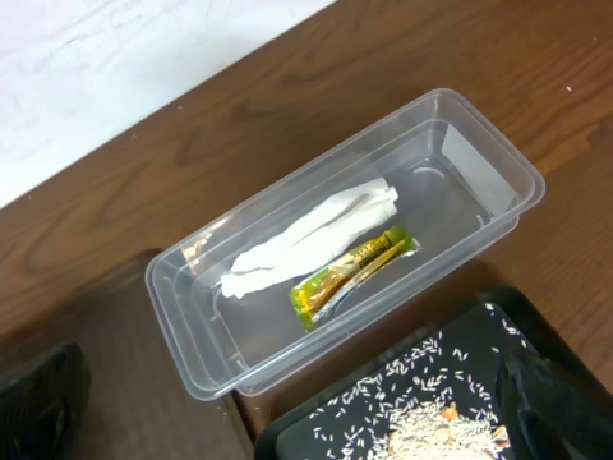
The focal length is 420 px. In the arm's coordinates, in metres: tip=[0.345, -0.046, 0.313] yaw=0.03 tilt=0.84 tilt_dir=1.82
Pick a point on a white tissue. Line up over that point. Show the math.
White tissue: pixel (355, 210)
Where the gripper would land: (370, 393)
Offset right in the image: about -0.001 m
Offset up in the image: about 0.170 m
Image right, in the arm's axes = (cos(yaw), sin(yaw)) = (cos(0.03), sin(0.03)) = (1.000, 0.030)
Image up, in the arm's axes = (-sin(yaw), cos(yaw)) = (-0.030, 1.000)
Move = offset right * image right + offset up * image up = -0.001 * (1.000, 0.030) + 0.170 * (-0.030, 1.000) = (-0.006, 0.170) m
Target = tip + move = (0.345, -0.046) + (-0.006, 0.170) = (0.339, 0.124) m
Length of the move = sqrt((-0.006)^2 + 0.170^2) = 0.170 m
Lined up already (within 0.02 m)? 0.170 >= 0.02, so no
